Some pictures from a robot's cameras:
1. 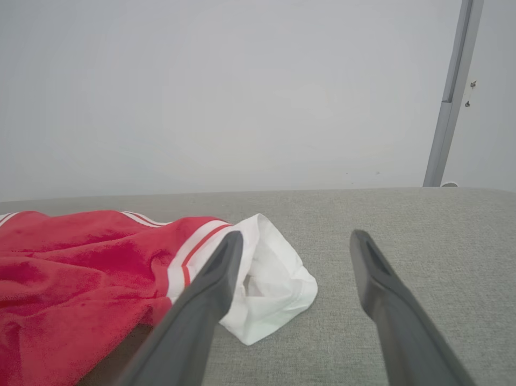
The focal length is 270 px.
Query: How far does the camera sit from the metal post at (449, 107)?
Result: 482 mm
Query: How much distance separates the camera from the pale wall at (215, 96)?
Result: 474 mm
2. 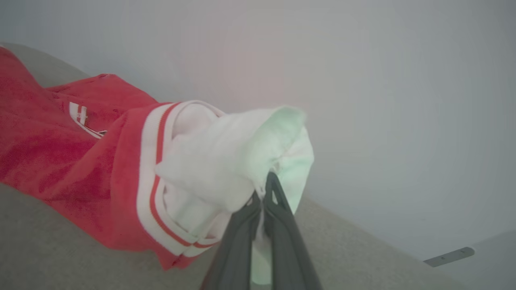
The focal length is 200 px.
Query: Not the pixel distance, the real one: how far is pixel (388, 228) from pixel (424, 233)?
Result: 61 mm
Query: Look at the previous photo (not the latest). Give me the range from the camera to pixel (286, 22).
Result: 405 mm
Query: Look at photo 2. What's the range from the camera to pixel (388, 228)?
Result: 385 mm
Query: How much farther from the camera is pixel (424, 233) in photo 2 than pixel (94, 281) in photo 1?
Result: 156 mm
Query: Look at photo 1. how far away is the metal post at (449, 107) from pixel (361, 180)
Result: 226 mm
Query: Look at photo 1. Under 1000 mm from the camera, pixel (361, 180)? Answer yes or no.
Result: Yes
